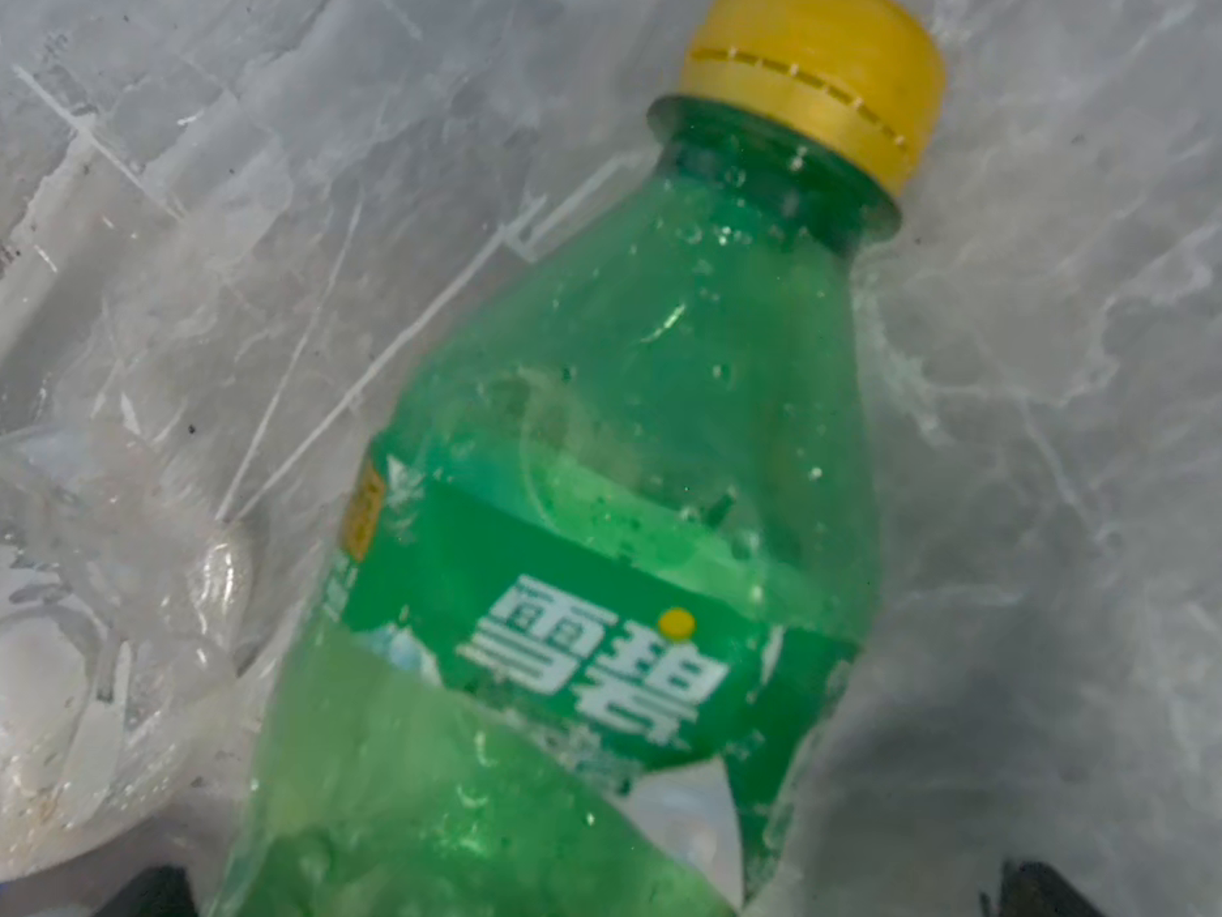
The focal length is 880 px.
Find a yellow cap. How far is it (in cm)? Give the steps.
Location: (808, 48)
Edges: (710, 8), (936, 116)
Span in the image = √((936 − 710)² + (116 − 8)²) = 250 px
Real span ≈ 2.8 cm
Distance from the camera = focal length × real span / span in the image = 880 × 2.8 / 250 = 9.9 cm
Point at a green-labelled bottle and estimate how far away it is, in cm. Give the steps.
Location: (564, 674)
Edges: (343, 534), (820, 721)
Span in the image = √((820 − 343)² + (721 − 534)²) = 512 px
Real span ≈ 5.1 cm
Distance from the camera = focal length × real span / span in the image = 880 × 5.1 / 512 = 8.8 cm
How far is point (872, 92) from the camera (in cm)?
9.7
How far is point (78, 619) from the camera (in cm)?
12.9
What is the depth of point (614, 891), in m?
0.08
